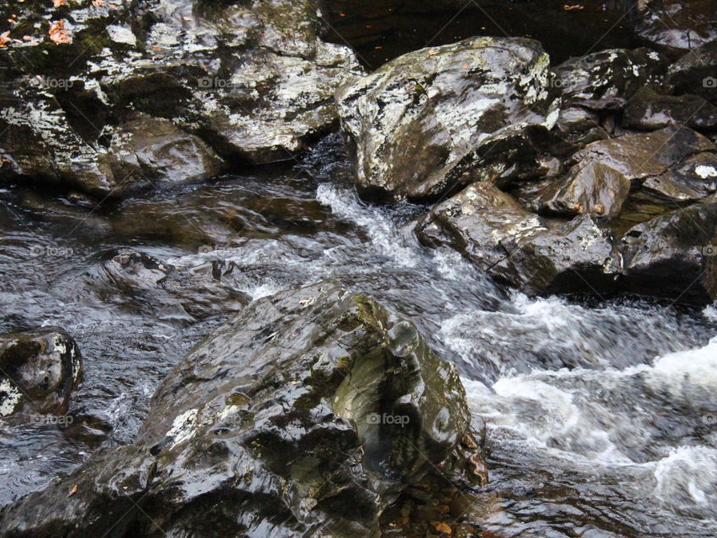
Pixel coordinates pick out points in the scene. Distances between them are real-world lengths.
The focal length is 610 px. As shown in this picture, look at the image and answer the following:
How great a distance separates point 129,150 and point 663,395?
668 centimetres

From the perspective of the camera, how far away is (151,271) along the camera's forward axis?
6171mm

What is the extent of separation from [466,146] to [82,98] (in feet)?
16.0

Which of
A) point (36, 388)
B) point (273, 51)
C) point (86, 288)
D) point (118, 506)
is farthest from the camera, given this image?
point (273, 51)

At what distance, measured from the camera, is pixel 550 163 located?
764 centimetres

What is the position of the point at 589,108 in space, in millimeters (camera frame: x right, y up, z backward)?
(3298, 2296, -8658)

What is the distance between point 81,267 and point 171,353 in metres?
1.81

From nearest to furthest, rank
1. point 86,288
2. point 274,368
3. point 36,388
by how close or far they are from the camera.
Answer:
point 274,368, point 36,388, point 86,288

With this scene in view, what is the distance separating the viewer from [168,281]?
20.1 ft

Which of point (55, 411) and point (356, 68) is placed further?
point (356, 68)

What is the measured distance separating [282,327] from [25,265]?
390 centimetres

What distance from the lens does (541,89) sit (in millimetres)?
7904

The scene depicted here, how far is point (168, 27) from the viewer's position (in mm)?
8684

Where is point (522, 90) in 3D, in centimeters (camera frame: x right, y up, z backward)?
(211, 229, -782)

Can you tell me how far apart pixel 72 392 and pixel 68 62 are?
4858 millimetres

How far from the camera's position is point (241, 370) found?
3729 millimetres

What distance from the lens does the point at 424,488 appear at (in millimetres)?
3867

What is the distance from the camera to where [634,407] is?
15.7 ft

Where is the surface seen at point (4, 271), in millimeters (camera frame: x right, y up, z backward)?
(-3595, -21, -6297)

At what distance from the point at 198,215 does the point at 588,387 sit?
4770 mm

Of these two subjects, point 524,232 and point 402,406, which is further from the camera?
point 524,232

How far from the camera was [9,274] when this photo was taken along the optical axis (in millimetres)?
6253

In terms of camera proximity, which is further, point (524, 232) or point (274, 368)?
point (524, 232)
